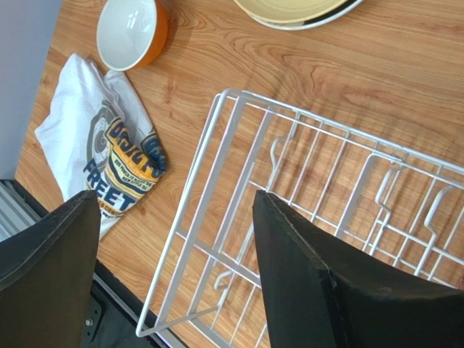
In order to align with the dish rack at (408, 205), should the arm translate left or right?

right

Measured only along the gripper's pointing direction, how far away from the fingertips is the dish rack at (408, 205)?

~129 millimeters

